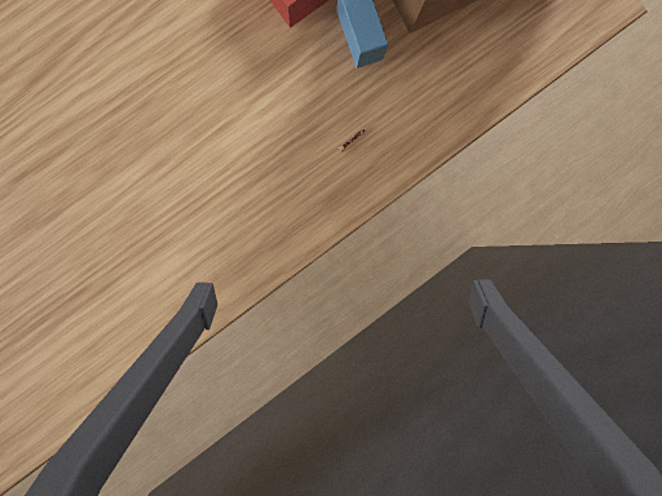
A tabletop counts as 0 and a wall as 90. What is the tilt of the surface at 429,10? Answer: 90 deg
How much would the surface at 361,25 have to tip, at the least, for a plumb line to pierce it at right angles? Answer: 0 deg
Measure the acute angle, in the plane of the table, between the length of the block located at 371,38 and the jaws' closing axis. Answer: 72 deg
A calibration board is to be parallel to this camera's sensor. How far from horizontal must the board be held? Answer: 3 deg
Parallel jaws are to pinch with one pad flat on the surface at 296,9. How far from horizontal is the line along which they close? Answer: 1 deg
